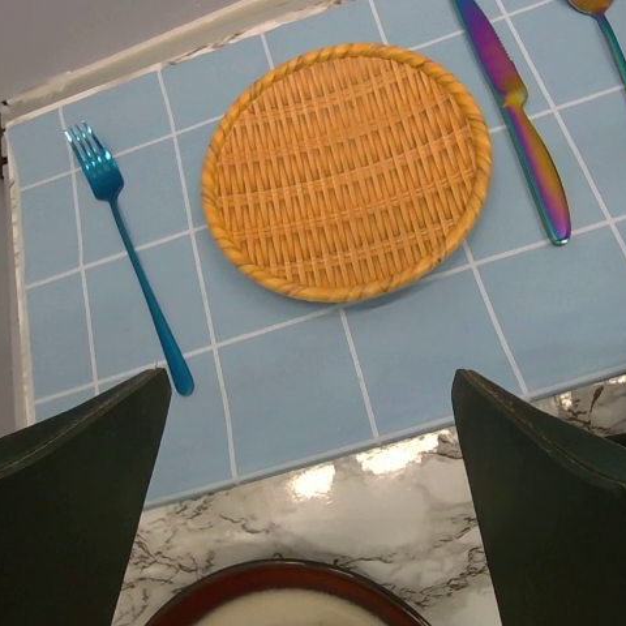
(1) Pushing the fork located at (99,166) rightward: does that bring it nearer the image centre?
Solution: yes
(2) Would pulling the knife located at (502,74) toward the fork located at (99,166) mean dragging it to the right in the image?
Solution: no
